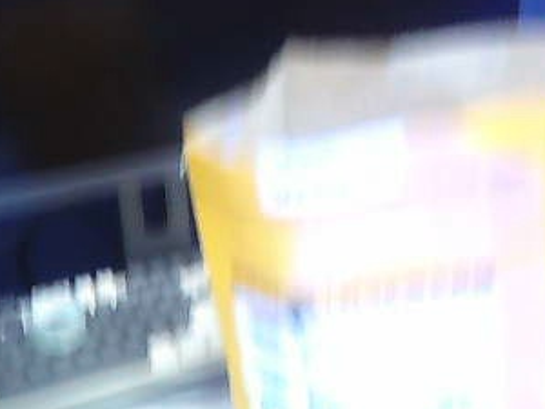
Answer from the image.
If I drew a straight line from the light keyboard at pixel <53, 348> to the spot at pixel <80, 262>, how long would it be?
14.3 cm
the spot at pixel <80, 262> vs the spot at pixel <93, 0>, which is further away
the spot at pixel <80, 262>
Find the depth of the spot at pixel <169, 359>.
61.8 cm
